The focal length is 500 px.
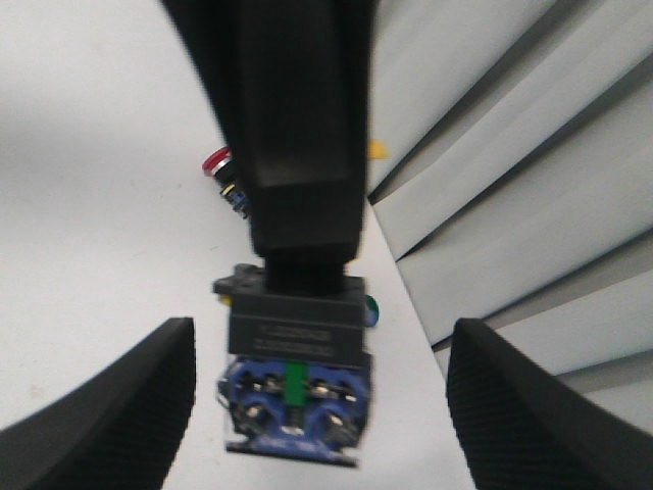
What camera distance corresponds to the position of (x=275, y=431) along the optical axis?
134mm

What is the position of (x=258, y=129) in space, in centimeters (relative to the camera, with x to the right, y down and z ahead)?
(-1.3, -2.0, 9.8)

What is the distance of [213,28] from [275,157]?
2.7 centimetres

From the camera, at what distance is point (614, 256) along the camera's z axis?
18.13 inches

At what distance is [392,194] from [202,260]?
0.273 m

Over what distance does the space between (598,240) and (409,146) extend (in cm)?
26.2

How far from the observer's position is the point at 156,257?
0.489m

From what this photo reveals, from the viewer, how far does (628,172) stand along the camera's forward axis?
0.419 meters

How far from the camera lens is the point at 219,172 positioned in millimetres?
555

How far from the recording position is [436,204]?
603 millimetres

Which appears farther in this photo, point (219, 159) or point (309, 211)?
point (219, 159)

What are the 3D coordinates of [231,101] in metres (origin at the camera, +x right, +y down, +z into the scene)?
(-0.017, -0.025, 0.095)

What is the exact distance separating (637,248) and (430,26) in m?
0.343

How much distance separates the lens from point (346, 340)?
4.89 inches

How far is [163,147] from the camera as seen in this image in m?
0.557

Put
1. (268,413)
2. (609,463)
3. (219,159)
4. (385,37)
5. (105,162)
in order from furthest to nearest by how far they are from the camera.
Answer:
(385,37)
(219,159)
(105,162)
(268,413)
(609,463)

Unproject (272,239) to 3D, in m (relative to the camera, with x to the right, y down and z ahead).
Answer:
(-0.011, 0.001, 0.114)

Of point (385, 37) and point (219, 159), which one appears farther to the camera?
point (385, 37)

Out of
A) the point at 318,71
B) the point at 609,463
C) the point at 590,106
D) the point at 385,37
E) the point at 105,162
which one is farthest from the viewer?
the point at 385,37

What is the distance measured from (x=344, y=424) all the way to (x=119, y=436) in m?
0.069

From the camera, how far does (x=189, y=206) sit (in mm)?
538

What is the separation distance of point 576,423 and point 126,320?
0.430 metres

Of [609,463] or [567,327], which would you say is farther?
[567,327]
